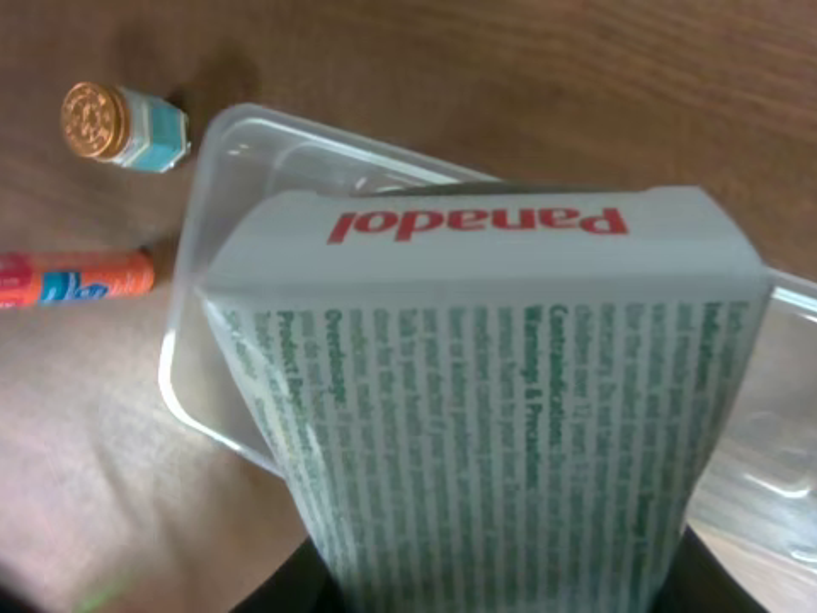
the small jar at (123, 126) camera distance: 29.2 centimetres
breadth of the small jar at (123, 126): 4.0 centimetres
